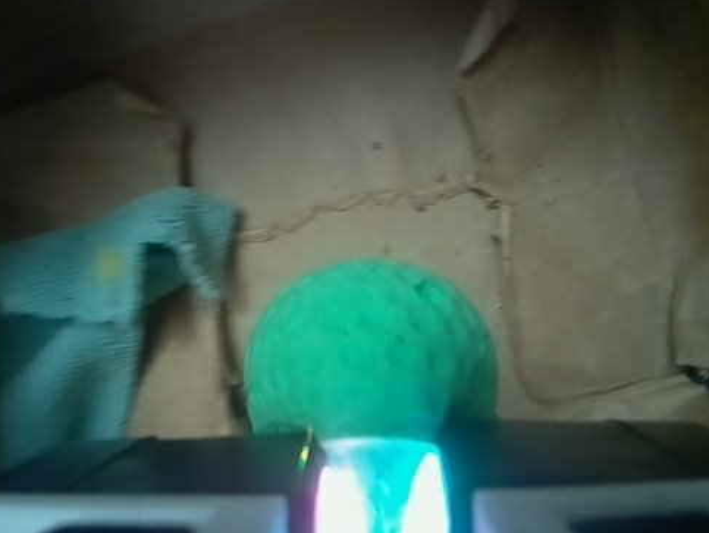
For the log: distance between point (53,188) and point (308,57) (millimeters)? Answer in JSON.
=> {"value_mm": 100}
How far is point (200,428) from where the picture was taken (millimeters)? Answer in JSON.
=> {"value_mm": 167}
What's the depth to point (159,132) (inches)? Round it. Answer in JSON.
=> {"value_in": 6}
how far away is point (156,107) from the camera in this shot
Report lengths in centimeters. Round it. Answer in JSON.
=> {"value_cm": 15}
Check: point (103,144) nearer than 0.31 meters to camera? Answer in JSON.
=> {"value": true}
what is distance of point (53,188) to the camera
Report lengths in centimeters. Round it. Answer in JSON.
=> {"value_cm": 17}
